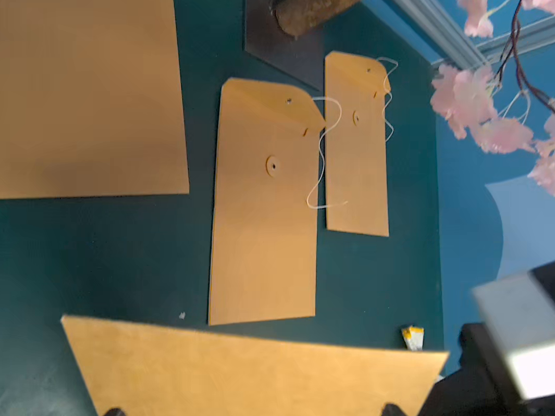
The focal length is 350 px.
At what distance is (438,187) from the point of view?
2.606ft

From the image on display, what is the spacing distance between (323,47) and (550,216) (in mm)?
533

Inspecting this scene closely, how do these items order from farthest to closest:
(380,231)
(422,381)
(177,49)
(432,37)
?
1. (432,37)
2. (380,231)
3. (177,49)
4. (422,381)

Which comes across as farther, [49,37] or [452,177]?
[452,177]

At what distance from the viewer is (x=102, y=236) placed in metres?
0.275

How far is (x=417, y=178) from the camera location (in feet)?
2.301

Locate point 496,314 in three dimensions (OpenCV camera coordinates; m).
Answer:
(0.079, 0.036, 0.133)

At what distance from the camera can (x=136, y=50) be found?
30.6 cm

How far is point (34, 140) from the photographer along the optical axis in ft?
0.805

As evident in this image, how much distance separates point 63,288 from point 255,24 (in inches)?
13.06

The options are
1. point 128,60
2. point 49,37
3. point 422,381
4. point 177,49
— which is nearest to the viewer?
point 422,381

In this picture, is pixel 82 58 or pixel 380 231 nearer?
pixel 82 58

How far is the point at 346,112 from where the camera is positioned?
0.536 meters

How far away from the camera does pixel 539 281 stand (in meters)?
0.133

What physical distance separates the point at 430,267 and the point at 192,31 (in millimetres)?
601

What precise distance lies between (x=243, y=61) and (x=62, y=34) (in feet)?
0.615

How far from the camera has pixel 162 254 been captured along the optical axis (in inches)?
12.30

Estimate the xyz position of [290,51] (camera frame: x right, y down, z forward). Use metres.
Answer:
(0.014, -0.186, 0.453)

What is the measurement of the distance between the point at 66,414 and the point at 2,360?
62mm

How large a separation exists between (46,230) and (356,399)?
0.234m

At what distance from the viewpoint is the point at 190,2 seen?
35.2cm

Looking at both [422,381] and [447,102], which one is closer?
[422,381]

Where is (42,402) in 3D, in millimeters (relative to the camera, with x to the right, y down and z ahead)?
(-170, 132, 238)
